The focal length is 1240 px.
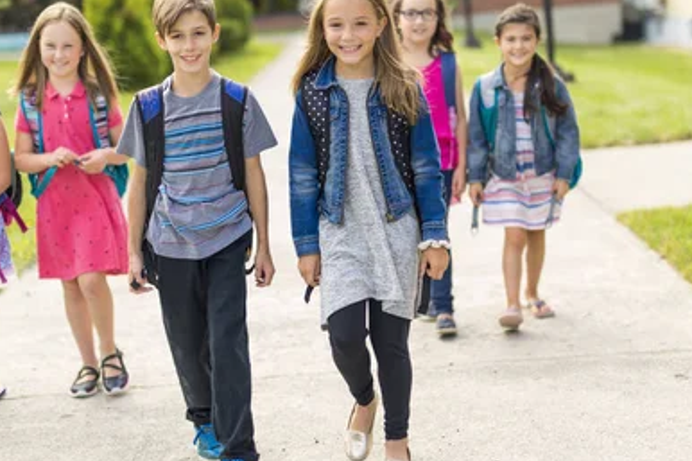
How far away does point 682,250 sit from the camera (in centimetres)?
727

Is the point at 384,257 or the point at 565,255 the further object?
the point at 565,255

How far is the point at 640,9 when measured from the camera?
39.0 metres

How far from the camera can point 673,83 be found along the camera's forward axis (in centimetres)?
1887

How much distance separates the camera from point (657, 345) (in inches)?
224

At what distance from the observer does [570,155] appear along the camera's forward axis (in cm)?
603

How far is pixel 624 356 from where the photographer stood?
5.56 m

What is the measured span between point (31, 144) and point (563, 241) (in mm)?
3939

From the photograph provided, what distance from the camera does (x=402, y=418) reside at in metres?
4.27

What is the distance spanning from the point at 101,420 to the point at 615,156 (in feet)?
23.3

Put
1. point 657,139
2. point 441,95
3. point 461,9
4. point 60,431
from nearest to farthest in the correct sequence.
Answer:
point 60,431 < point 441,95 < point 657,139 < point 461,9

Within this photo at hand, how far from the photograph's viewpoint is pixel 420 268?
167 inches

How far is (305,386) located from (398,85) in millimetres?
1769

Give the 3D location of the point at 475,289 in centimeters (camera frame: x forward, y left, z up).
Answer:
(701, -73, -33)

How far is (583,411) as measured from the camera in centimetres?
485

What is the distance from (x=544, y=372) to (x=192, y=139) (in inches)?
79.4

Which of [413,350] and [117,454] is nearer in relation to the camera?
[117,454]

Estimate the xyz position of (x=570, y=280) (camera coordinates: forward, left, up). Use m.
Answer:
(7.04, -1.27, -0.28)

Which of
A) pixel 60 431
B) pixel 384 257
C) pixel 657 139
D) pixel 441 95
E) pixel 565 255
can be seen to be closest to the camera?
pixel 384 257

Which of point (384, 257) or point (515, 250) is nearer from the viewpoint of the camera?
point (384, 257)

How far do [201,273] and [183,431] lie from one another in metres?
0.87

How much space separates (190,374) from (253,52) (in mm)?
26822

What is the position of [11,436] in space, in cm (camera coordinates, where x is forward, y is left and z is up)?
(495, 135, -83)
